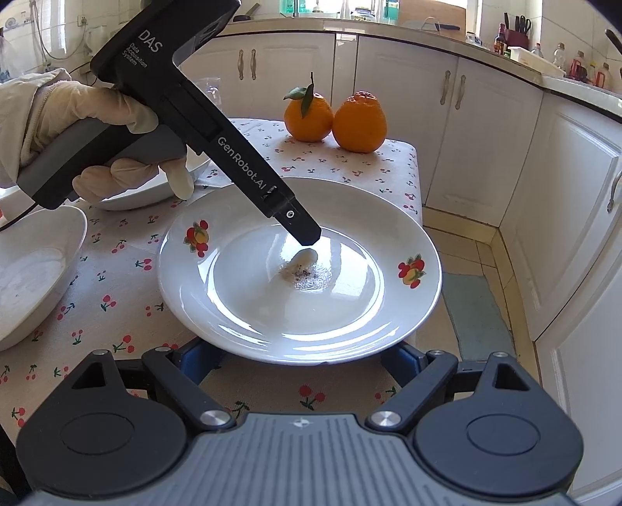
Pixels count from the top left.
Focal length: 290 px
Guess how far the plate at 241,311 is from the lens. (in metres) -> 0.152 metres
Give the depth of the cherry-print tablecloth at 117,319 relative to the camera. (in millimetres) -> 163 millimetres
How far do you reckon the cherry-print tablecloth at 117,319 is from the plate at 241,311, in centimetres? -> 9.3 centimetres
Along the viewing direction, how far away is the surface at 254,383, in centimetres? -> 14.1 centimetres
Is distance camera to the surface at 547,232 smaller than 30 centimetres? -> No
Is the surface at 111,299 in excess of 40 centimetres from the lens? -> No
